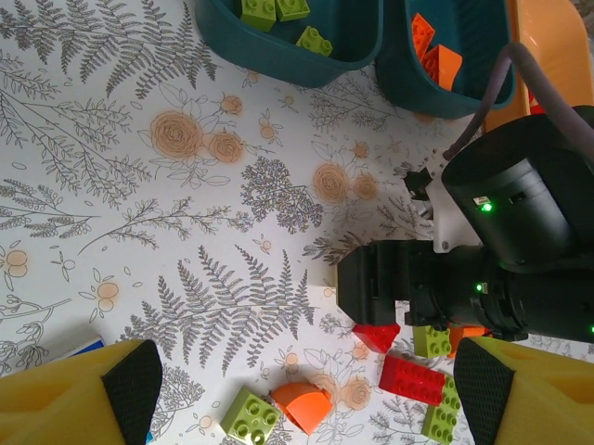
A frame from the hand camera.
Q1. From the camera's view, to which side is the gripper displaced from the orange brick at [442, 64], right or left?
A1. left

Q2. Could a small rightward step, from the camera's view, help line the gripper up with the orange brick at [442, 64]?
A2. yes

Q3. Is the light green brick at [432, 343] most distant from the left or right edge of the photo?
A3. left

